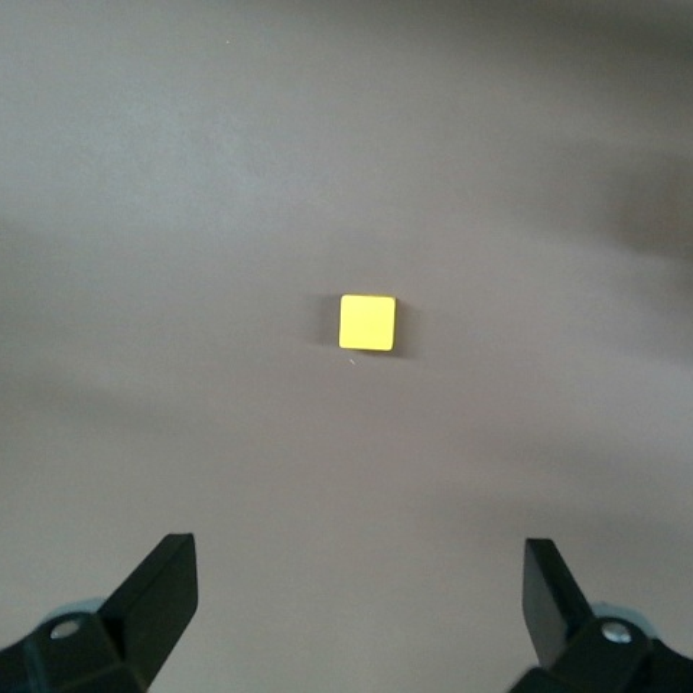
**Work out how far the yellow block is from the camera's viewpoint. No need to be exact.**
0.52 m

